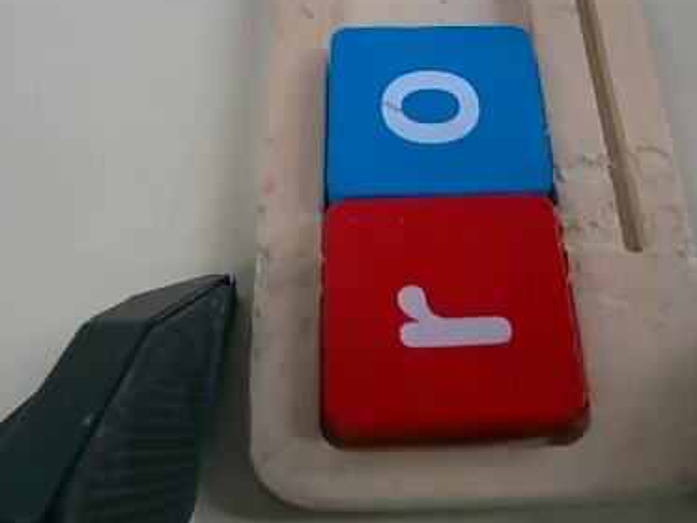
How far off is the surface at (314, 4) from whoever took this picture? Measure in cm.
12.2
How far off is the surface at (447, 120) from whoever took this picture? Measure in cm.
10.2
How far off is the surface at (656, 253) from whoever took this picture? Measure in cm.
9.4
